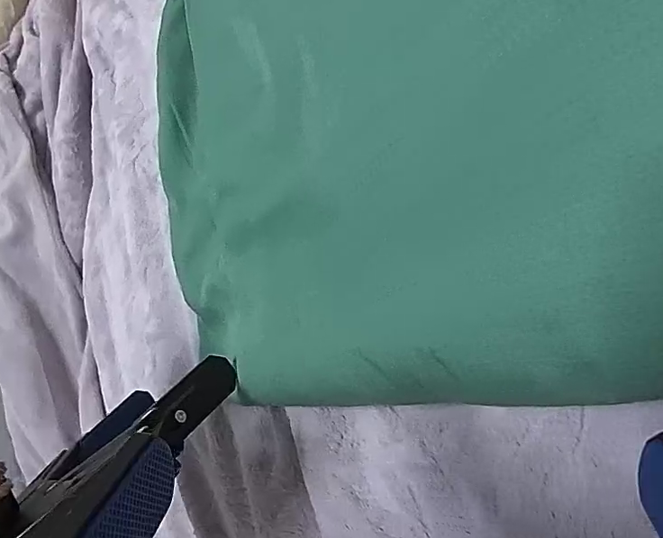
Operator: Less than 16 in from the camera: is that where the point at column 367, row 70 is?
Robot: yes
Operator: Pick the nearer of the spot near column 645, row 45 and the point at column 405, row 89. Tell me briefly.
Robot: That would be the spot near column 645, row 45.
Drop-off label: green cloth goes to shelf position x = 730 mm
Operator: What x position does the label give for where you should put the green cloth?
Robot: 730 mm
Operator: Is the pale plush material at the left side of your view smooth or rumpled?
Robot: Rumpled, with folds
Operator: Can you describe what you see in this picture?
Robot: A smooth green cloth item lies on a pale, plush, wrinkled blanket, with a black and blue gripper finger at its lower left corner and a bit of blue at the right edge.
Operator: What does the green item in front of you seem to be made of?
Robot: Smooth fabric
